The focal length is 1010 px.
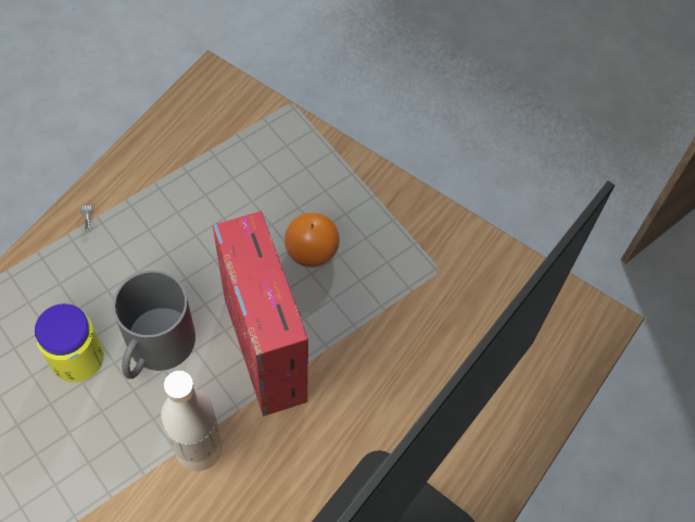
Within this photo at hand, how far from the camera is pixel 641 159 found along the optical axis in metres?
2.279

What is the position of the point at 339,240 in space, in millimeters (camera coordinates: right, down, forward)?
(-11, -27, 1376)

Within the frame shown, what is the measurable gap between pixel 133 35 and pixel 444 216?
4.058ft

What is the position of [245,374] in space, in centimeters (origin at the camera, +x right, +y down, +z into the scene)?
(-13.4, 14.9, 132.5)

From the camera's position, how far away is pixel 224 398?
1.309 metres

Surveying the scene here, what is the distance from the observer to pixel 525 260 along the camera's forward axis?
4.656ft

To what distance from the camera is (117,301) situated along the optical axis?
1.256 m

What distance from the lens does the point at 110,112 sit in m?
2.284

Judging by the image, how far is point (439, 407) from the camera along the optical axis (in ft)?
2.634

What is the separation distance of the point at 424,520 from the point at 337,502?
0.108 m

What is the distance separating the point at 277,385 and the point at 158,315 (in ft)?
0.760

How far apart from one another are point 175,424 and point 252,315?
149 mm

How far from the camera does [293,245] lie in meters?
1.353

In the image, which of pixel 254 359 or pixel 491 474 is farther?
pixel 491 474

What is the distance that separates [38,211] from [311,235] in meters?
1.024

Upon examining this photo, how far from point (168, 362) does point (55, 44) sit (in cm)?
132.3

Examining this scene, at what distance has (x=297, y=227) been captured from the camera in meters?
1.354

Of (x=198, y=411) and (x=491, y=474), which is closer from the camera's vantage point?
(x=198, y=411)

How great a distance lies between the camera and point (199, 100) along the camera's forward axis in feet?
4.999

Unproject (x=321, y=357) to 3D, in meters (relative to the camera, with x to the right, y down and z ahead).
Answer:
(-0.034, 0.128, 1.341)
